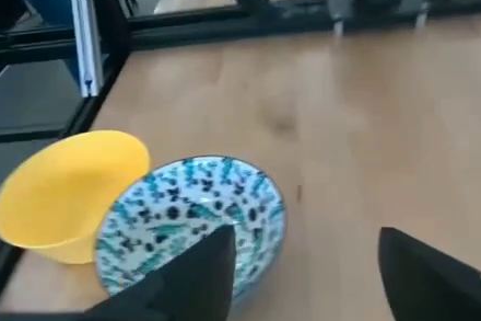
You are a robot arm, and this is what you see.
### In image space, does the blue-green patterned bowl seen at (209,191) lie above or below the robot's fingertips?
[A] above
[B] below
A

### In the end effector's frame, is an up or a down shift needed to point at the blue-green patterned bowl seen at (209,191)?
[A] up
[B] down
B

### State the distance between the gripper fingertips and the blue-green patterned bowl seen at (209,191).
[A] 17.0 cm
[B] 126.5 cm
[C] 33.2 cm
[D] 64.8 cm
A

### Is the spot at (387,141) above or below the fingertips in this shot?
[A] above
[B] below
A

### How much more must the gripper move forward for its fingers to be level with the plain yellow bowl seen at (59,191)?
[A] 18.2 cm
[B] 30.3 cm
A

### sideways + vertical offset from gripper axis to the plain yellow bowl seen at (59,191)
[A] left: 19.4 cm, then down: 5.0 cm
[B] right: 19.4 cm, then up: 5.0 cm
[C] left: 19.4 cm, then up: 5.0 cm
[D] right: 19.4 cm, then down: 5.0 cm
A

